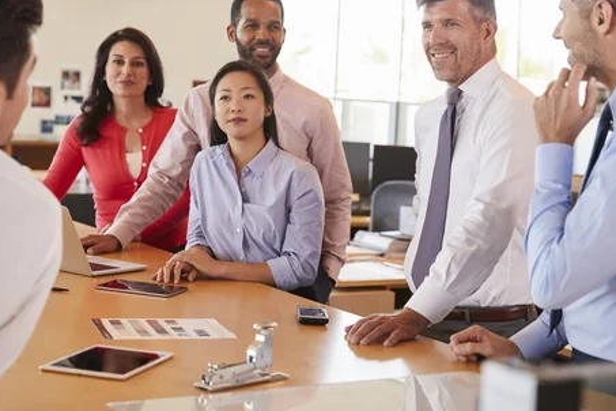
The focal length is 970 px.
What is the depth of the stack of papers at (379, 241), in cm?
582.0
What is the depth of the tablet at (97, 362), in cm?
210.4
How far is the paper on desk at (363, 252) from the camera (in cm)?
574.2
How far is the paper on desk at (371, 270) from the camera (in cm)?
505.1
